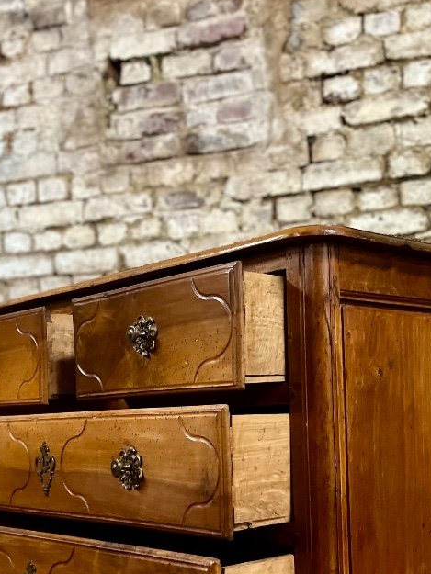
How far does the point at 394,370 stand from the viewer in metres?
1.59

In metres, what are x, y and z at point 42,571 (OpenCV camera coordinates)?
(-0.37, 0.61, 1.71)

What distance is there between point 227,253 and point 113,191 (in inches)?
79.3

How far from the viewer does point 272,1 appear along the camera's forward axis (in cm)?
324

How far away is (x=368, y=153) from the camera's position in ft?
9.90

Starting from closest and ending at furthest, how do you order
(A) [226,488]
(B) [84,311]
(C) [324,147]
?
1. (A) [226,488]
2. (B) [84,311]
3. (C) [324,147]

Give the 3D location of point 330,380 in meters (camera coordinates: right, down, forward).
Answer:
(0.20, 0.17, 1.43)

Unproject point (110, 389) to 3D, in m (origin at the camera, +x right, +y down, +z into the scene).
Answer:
(-0.22, 0.22, 1.72)

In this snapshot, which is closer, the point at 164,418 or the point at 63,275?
the point at 164,418

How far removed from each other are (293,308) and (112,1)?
2.47m

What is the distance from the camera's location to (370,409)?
59.8 inches

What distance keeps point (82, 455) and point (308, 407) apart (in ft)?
1.73

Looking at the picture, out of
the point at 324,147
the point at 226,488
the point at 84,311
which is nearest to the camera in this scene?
the point at 226,488

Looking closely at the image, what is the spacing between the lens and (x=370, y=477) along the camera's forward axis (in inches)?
58.9

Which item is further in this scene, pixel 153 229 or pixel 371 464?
pixel 153 229

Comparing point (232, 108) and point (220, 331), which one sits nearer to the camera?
point (220, 331)

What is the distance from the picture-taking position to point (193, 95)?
3.33 meters

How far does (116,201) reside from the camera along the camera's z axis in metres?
3.44

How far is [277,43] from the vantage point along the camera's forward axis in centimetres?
321

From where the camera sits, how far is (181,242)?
3.28 metres

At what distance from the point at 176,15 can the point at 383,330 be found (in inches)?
87.9

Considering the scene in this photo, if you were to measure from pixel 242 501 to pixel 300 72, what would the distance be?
2.17 meters

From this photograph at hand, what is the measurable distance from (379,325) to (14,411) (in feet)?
3.81
